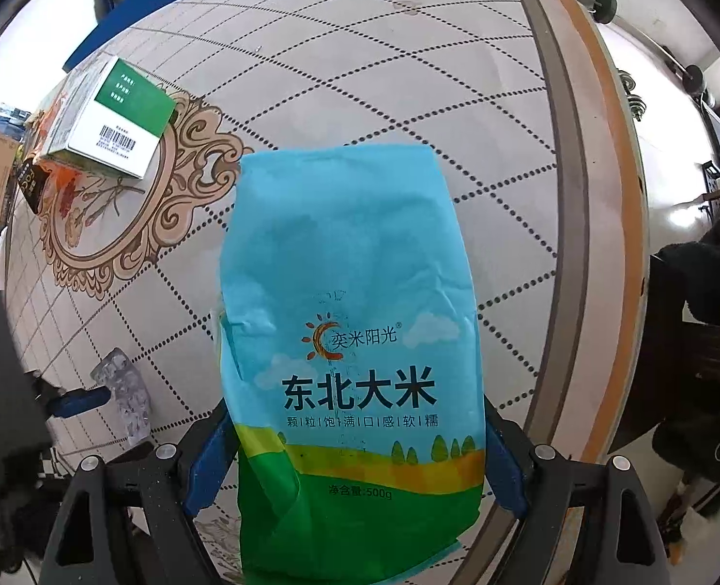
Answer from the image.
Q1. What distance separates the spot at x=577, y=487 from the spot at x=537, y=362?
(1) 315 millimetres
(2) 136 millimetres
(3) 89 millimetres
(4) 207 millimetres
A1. (3) 89 millimetres

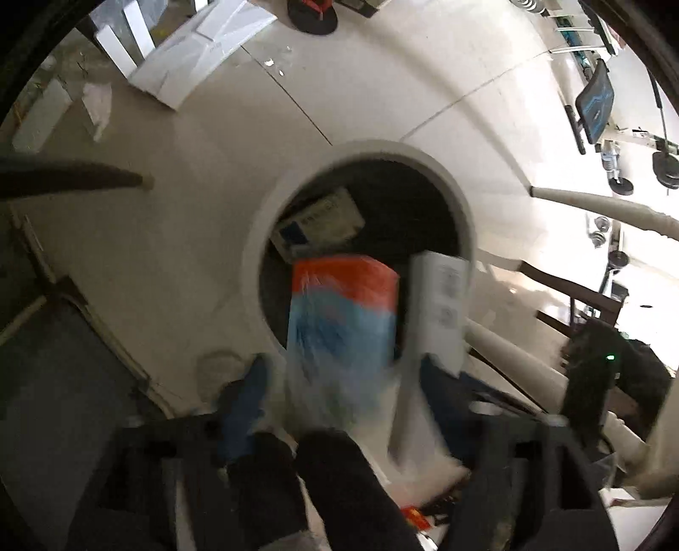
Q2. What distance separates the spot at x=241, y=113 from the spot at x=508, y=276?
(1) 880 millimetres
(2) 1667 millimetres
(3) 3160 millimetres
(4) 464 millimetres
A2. (1) 880 millimetres

